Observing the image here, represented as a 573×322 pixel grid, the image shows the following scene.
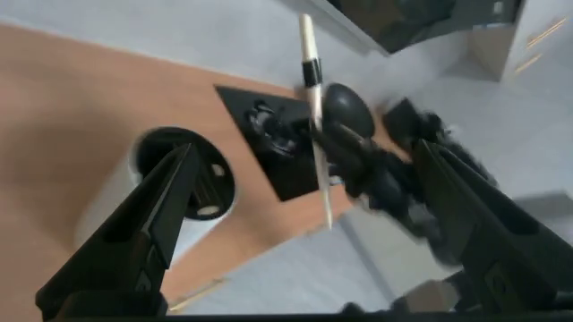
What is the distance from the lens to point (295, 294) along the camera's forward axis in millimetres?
1676

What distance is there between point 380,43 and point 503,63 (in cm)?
86.8

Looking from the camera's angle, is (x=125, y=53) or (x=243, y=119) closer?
(x=125, y=53)

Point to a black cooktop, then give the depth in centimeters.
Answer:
(268, 147), 87.9 centimeters

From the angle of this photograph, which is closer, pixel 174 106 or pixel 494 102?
pixel 174 106

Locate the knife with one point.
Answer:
(314,100)

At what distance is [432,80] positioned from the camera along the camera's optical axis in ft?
6.592

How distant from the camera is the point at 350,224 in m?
2.293

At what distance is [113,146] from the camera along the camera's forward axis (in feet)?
1.675

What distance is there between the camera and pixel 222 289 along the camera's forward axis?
1.337 m

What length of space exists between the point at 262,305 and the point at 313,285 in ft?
1.527

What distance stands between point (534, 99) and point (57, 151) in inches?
88.59

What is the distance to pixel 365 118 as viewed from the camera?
1235mm

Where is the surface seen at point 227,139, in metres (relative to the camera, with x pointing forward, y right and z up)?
(0.760, -0.149, 0.060)

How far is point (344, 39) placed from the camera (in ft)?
3.674

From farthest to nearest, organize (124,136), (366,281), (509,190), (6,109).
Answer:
(366,281) → (509,190) → (124,136) → (6,109)

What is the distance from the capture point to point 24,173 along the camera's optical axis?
0.390 metres

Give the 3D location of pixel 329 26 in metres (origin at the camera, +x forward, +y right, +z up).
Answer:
(1.012, 0.157, 0.478)

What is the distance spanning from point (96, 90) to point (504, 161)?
212.9 centimetres
